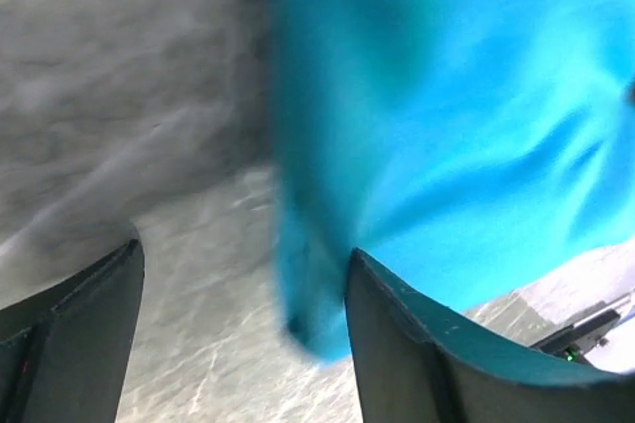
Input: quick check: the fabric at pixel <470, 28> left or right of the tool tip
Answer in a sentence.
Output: For alignment with the fabric at pixel <470, 28>, the direction of travel is right.
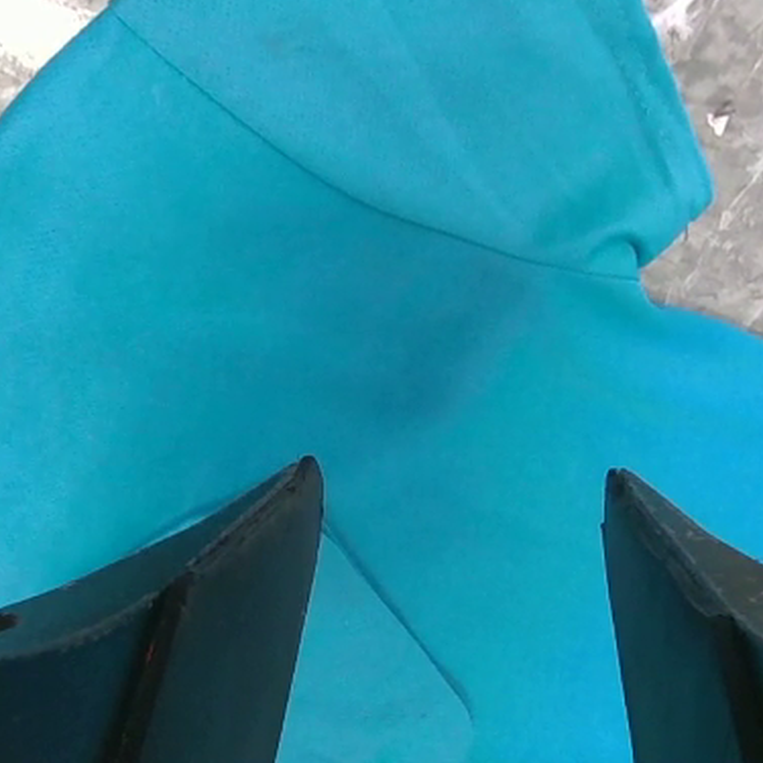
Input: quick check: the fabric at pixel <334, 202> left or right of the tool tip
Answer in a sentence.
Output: For alignment with the fabric at pixel <334, 202>, the direction of travel is left.
